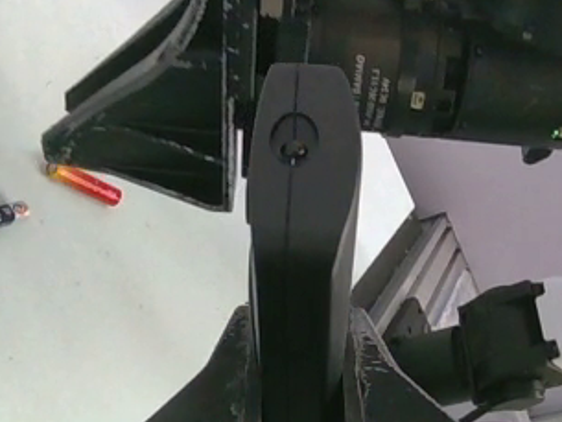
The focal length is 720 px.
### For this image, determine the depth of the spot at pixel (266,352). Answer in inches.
3.5 inches

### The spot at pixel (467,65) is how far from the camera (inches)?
9.8 inches

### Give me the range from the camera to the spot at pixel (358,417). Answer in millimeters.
87 millimeters

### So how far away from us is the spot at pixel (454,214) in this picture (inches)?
34.3 inches

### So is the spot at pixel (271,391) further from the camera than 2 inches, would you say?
yes

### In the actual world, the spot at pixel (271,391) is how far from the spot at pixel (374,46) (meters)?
0.176 meters

